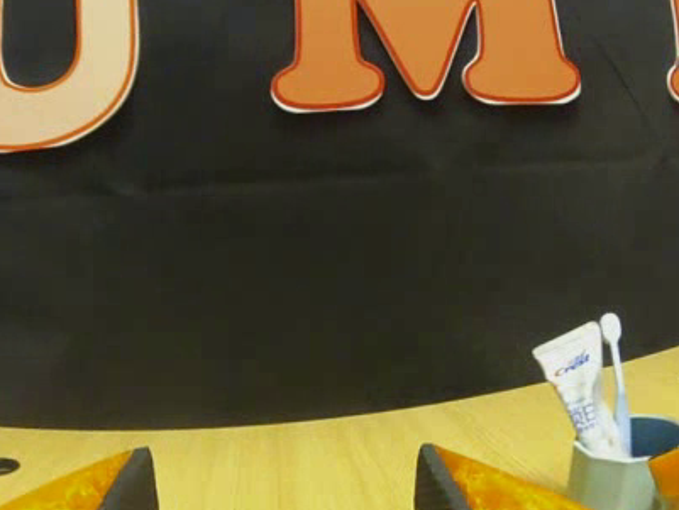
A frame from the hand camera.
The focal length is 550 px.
Can you measure the surface at 381,275 to the surface at 444,475? Report lengths in cm. Roughly is fine. Don't use digits.
Answer:
fifty centimetres
Compute the norm of the vector from the surface at 171,216 to the surface at 55,161. Report lengths in cm. Roughly is fine. Don't use digits.
Answer:
sixteen centimetres
Which has the lower depth value, the surface at 215,160 or the surface at 444,475?
Answer:
the surface at 444,475
The surface at 271,95 is how far from the camera? Report lengths in cm. Roughly is fine. Don't use digits.
Answer:
fifty-seven centimetres
Find the distance between the surface at 271,95 and the surface at 215,160. Report lengths in cm. Roughly is fine. Don't use digits.
Answer:
ten centimetres
what is distance of the surface at 381,275 to the camera
Report lengths in cm. Roughly is fine. Don't use digits.
Answer:
sixty-three centimetres
